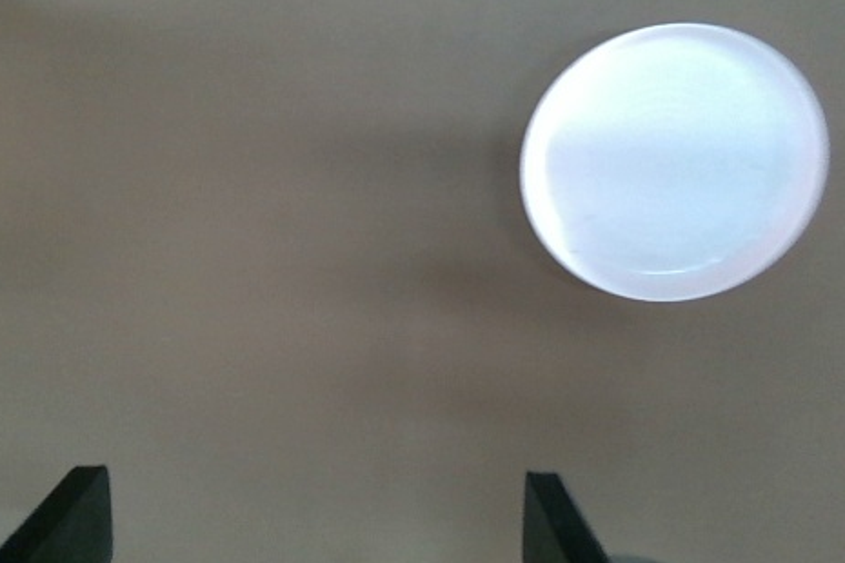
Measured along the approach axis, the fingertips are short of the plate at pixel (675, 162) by 0.31 metres.
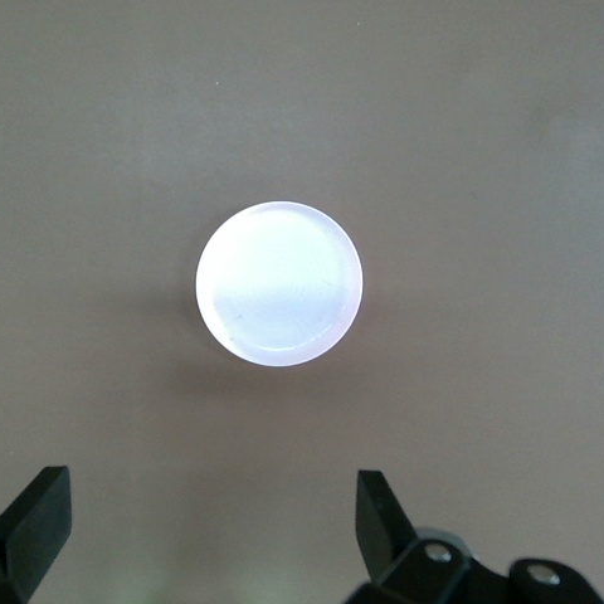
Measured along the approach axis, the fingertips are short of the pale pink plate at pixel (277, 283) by 0.40 metres.
